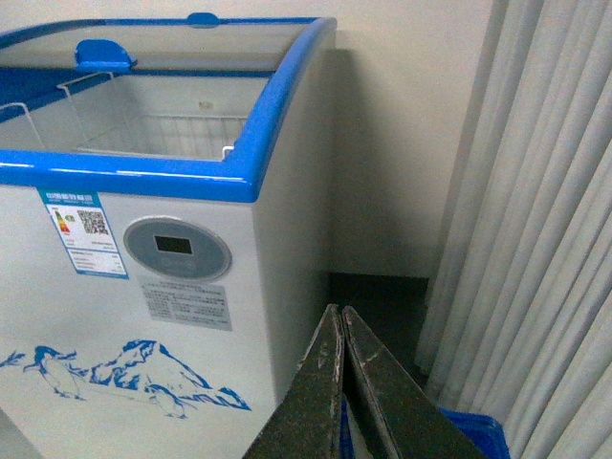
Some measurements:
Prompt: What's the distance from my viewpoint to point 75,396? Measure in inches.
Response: Estimated at 24.3 in.

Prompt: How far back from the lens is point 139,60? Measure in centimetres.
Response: About 54.3 cm.

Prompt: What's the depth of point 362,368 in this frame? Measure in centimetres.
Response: Roughly 7.4 cm from the viewpoint.

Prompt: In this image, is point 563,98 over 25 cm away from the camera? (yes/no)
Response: yes

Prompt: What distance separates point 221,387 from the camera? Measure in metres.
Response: Somewhere near 0.520 m.

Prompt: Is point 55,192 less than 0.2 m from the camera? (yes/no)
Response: no

